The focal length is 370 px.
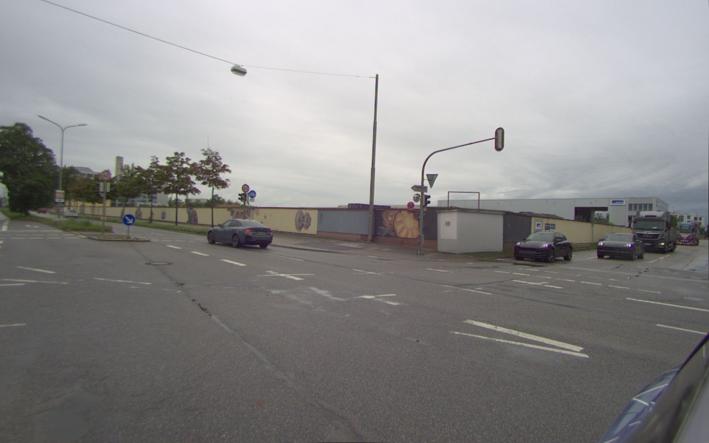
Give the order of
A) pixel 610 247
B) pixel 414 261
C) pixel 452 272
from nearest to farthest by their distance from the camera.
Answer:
1. pixel 452 272
2. pixel 414 261
3. pixel 610 247

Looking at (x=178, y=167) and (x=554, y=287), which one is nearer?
(x=554, y=287)

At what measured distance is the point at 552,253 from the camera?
1983 cm

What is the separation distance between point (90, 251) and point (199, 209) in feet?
118

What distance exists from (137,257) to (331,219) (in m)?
18.1

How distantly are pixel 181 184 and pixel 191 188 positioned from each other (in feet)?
6.81

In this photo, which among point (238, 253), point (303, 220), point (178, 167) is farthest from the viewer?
point (178, 167)

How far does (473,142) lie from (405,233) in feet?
25.3

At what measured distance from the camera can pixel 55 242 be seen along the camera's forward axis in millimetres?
15965

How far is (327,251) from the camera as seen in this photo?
1919 centimetres

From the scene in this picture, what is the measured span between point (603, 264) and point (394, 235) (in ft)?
37.8

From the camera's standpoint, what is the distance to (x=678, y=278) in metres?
14.0

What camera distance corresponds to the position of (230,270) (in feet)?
32.7

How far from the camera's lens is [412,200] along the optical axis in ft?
65.8

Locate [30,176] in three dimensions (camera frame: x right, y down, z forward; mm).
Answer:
(-37156, -4566, 42603)

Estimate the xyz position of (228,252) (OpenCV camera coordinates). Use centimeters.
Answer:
(-510, 143, 1537)

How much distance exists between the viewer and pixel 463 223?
21.1m

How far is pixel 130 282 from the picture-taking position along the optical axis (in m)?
7.62

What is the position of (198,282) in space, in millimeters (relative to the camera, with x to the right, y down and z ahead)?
(-3276, 1373, 7965)

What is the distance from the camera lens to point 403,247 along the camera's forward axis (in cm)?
2244

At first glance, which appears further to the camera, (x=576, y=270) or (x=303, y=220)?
(x=303, y=220)

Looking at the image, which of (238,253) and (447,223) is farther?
(447,223)

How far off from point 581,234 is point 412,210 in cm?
2116
